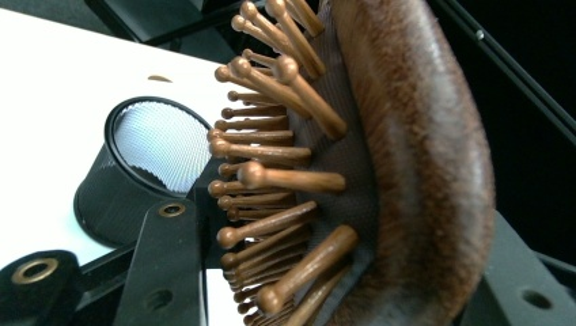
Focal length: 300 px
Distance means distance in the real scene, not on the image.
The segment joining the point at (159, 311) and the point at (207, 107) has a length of 0.40 m.
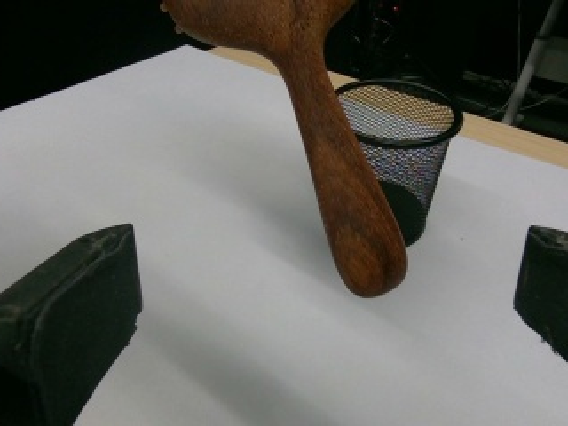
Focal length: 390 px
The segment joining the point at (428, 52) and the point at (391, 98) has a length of 1.56 m.
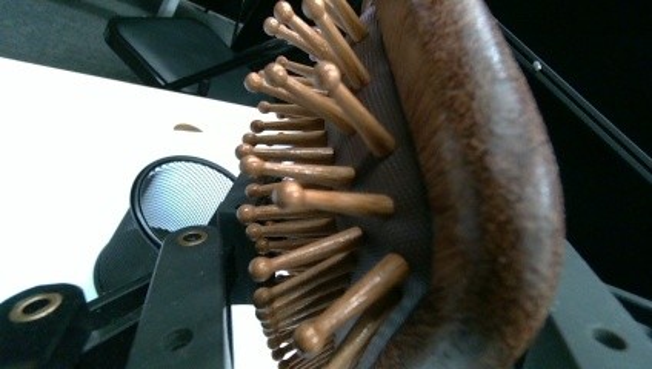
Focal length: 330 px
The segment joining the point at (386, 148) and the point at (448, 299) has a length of 0.03 m.
